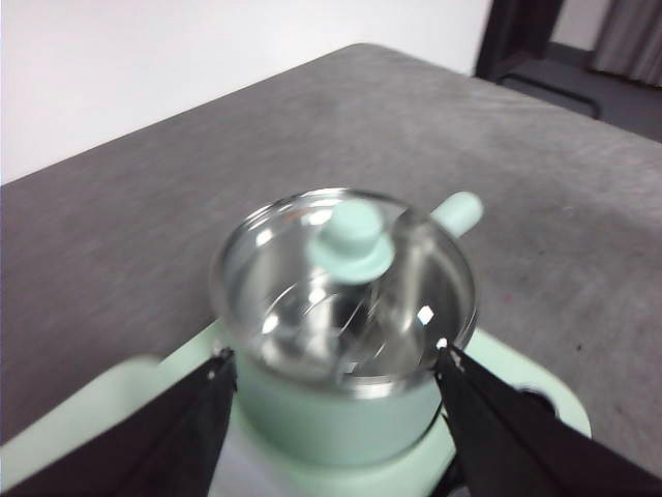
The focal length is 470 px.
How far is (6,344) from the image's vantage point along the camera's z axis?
15.62 inches

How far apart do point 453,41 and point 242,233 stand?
4.037ft

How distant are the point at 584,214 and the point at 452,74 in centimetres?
41.6

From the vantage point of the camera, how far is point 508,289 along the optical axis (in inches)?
19.06

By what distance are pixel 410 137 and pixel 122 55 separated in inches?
15.67

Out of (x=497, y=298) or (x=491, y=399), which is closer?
(x=491, y=399)

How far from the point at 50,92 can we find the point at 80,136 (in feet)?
0.220

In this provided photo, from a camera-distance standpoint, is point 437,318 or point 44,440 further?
point 437,318

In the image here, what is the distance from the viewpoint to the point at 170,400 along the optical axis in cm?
9.3

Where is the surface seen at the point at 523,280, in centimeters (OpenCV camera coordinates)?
(19.4, 3.3, 49.6)

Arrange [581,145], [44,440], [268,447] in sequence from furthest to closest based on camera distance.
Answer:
[581,145] → [268,447] → [44,440]

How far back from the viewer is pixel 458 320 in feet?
0.955

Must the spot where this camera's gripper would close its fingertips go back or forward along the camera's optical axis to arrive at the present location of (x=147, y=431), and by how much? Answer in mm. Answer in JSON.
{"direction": "back", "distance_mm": 41}

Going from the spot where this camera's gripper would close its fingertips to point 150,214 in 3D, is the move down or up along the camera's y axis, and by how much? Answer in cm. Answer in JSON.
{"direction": "up", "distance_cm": 6.8}

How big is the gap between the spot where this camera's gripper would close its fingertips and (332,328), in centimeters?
21.8

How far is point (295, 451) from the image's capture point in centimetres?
27.7

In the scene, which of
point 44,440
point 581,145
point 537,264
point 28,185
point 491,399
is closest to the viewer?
point 491,399

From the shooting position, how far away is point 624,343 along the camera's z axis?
44.3cm

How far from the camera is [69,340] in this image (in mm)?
403

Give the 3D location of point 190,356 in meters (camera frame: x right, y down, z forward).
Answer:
(-0.107, 0.078, 0.341)

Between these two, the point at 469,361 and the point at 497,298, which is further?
the point at 497,298

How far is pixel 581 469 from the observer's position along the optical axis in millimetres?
70

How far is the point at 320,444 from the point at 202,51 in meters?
0.609

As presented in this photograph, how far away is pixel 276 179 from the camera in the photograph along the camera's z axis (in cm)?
59.7

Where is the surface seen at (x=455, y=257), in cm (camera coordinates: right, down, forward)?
(7.9, 0.6, 31.7)

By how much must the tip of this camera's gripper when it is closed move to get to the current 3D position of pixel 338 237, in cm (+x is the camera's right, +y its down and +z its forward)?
(-0.1, -3.6, 13.5)

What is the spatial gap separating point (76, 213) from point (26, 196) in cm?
7.1
